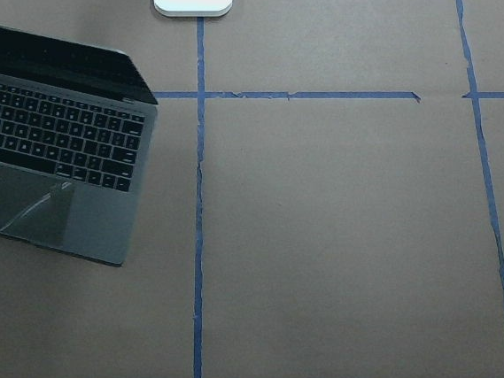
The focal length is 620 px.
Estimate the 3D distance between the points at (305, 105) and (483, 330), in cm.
37.9
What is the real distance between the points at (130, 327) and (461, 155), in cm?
50.9
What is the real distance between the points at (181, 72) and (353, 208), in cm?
31.6
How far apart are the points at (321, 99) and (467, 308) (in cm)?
34.1
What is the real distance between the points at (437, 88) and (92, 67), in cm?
49.3
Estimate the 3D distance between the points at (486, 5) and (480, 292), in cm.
44.7
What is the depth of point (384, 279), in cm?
80.2
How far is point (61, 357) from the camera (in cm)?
76.6
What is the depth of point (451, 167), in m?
0.860
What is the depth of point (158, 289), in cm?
79.7
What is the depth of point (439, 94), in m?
0.900
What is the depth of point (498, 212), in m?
0.836
